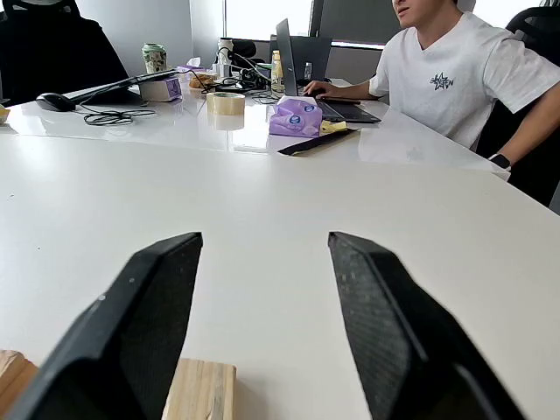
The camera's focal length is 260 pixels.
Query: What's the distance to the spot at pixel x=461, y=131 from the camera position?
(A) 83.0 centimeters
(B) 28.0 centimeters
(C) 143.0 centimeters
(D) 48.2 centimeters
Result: (A) 83.0 centimeters
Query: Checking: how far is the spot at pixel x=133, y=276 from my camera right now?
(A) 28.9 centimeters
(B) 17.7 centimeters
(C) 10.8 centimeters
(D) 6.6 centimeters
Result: (D) 6.6 centimeters
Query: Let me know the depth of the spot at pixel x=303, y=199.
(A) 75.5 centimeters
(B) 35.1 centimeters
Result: (B) 35.1 centimeters
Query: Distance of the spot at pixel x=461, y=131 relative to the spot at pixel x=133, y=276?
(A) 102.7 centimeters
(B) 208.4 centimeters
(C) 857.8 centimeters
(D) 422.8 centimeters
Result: (A) 102.7 centimeters
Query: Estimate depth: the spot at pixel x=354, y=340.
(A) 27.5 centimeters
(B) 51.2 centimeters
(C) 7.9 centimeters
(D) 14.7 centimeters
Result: (C) 7.9 centimeters
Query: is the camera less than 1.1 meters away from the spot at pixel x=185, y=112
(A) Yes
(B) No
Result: (A) Yes
